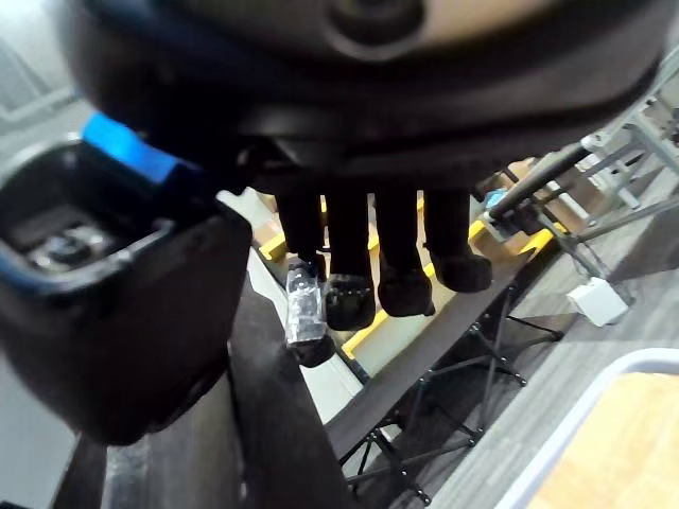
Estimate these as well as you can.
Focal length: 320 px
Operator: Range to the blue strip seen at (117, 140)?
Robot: 5.2 centimeters, roughly.
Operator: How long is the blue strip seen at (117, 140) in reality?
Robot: It's about 1.6 centimeters long.
